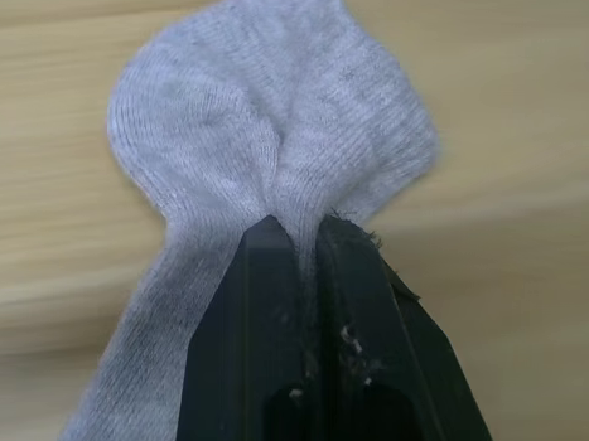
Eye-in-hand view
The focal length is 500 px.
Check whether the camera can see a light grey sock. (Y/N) Y
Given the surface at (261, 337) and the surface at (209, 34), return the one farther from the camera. surface at (209, 34)
